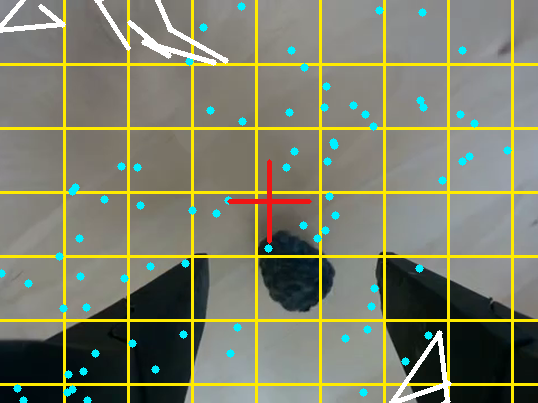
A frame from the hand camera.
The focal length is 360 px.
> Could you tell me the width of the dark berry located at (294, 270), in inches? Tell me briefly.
About 1.1 inches.
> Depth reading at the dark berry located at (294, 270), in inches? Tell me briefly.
Depth: 4.8 inches.
